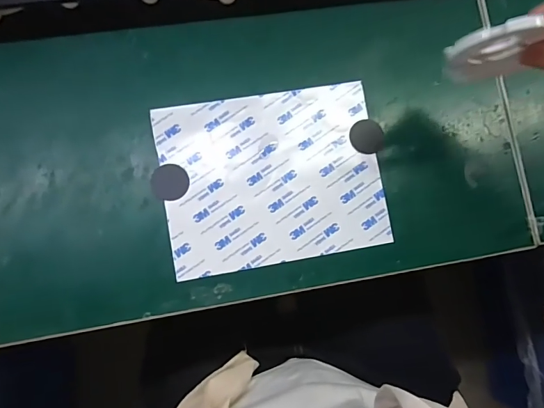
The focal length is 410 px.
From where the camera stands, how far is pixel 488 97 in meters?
0.354

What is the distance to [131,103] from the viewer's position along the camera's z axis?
0.331 meters

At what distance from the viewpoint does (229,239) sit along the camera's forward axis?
318 mm

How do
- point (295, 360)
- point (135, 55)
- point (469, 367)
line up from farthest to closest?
1. point (469, 367)
2. point (295, 360)
3. point (135, 55)

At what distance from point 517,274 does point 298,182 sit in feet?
2.952

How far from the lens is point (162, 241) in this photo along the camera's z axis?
31.5 cm

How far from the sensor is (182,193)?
1.060 feet

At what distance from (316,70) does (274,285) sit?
181mm

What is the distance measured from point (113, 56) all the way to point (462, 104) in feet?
0.959

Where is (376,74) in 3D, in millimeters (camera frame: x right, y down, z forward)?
(87, -107, 348)

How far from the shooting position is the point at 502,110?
0.354 m

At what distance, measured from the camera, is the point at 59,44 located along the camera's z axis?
338 mm

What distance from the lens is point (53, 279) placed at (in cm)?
30.8

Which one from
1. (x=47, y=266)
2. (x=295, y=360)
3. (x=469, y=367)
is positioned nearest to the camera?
(x=47, y=266)

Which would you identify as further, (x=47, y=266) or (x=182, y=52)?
(x=182, y=52)

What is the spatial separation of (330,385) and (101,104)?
34.1 centimetres

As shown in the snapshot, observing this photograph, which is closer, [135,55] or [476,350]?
[135,55]

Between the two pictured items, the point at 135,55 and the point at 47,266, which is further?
the point at 135,55

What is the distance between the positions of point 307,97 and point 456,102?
0.416 feet

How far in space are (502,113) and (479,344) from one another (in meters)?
1.044

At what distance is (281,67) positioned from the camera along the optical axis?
0.347 meters

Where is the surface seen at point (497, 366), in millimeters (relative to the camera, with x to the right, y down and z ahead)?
(648, 468, 1122)

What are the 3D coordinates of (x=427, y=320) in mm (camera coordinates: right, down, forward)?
(205, 154, 520)
